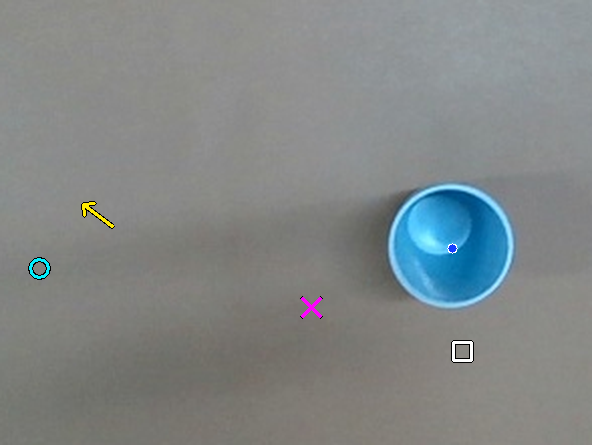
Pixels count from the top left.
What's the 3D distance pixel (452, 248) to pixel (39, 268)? I'd say 32.3 centimetres.
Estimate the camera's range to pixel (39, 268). Maybe 63.3 centimetres.
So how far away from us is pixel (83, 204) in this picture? About 62.1 centimetres from the camera.
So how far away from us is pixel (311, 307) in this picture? Close to 61.1 centimetres.
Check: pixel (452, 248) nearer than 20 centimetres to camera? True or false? False.
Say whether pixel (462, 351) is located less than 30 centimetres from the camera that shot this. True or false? False.
